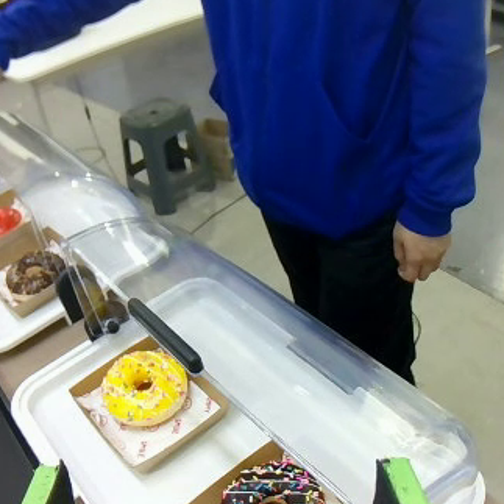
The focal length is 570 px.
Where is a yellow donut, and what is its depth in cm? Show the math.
Pixel: (145, 386)
Opposite edges: (102, 389), (188, 389)
Apparent span = 188 − 102 = 86 px
Real span ≈ 9.5 cm
Distance = focal length × real span ÷ apparent span = 570 × 9.5 ÷ 86 = 63.0 cm
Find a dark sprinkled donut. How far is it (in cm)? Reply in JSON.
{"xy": [278, 482], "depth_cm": 48.5}
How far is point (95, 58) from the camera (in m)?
1.747
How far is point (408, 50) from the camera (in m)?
0.575
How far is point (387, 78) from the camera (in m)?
0.596
